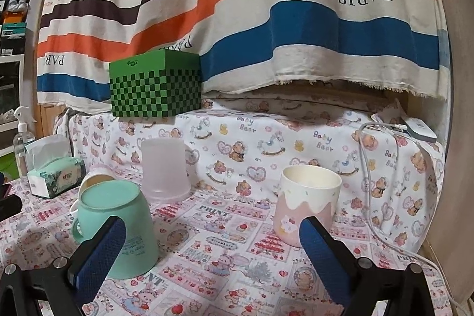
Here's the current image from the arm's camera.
> If this photo were placed immediately to the right of another photo, would the teal mug be closer to the join than to this photo's outer edge?
(a) no (b) yes
(b) yes
> If the teal mug were picked up and set down right beside the frosted plastic cup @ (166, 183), would it have moved mostly toward the camera or away from the camera?
(a) toward the camera (b) away from the camera
(b) away from the camera
> When painting this scene from back to front, would the frosted plastic cup be painted after the teal mug?
(a) yes (b) no
(b) no
> Rotating the image by a half turn, which half holds the teal mug, left or right?
(a) right (b) left
(a) right
